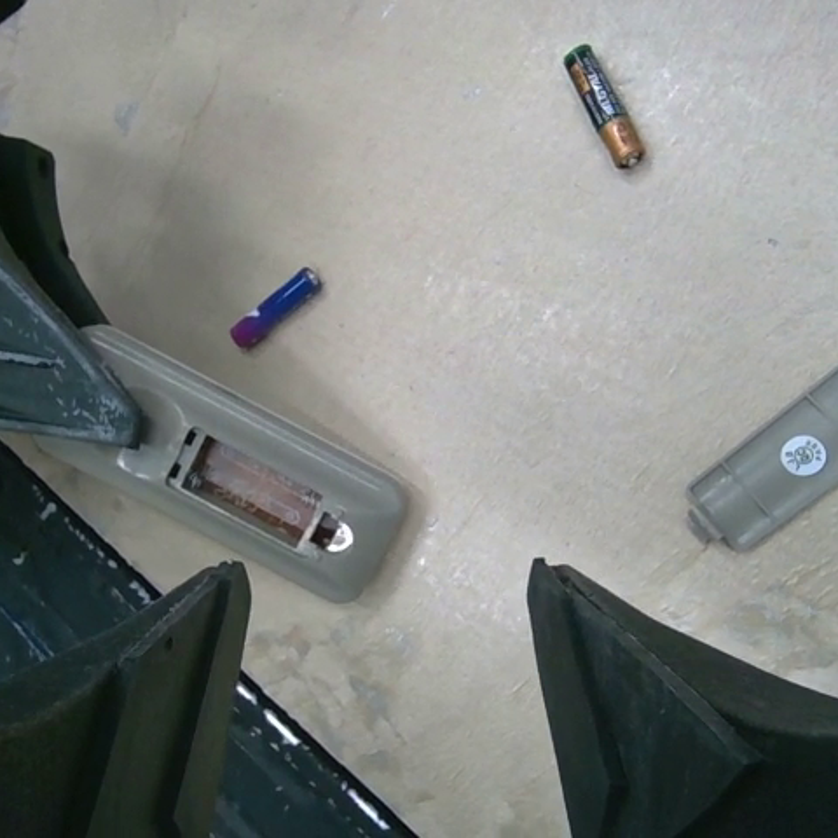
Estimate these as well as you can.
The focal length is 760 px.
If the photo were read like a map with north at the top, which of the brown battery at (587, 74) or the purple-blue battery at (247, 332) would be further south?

the purple-blue battery

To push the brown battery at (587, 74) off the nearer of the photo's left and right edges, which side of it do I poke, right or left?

left

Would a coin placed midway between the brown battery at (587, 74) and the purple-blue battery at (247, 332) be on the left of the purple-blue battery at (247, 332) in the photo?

no

